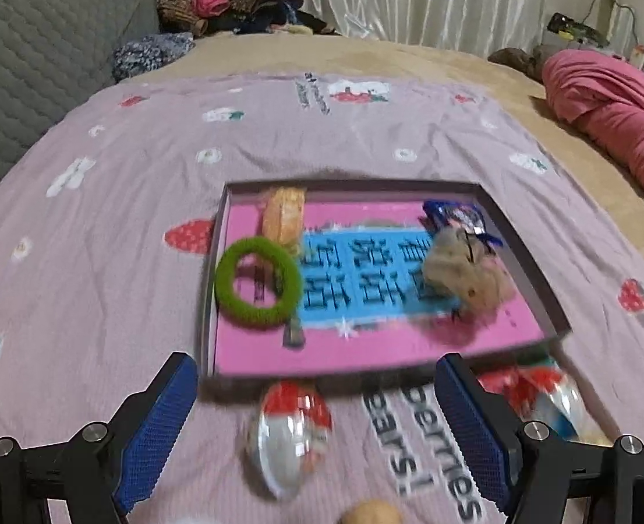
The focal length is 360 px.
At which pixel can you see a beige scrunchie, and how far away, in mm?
(468,270), 278 mm

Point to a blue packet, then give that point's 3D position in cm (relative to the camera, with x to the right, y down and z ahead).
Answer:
[459, 214], at (14.8, -5.1, 36.6)

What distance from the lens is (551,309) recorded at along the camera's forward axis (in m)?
0.29

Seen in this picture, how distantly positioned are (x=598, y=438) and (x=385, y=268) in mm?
254

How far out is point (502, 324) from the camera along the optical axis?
11.56 inches

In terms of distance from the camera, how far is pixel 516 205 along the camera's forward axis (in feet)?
1.42

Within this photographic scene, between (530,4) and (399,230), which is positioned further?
(530,4)

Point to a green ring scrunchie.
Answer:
(258, 290)

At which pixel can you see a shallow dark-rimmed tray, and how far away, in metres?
(529, 270), 0.323 metres

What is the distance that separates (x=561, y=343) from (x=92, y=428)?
344mm

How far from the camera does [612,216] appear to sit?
1.496 ft

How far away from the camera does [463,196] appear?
16.45 inches

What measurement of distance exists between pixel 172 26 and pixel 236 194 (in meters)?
1.43

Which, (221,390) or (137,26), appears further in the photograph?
(137,26)

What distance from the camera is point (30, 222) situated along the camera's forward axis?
0.34 m

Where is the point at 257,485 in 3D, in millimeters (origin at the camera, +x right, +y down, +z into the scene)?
(-40, 140, 192)

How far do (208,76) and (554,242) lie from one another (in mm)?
781

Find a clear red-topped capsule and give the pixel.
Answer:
(290, 436)

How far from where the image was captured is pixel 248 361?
0.26 metres

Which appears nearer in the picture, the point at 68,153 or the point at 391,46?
the point at 68,153

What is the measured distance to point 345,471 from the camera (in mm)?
205

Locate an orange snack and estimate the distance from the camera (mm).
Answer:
(285, 214), 345 mm

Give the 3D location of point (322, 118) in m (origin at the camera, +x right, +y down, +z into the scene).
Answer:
(0.001, -0.240, 0.568)
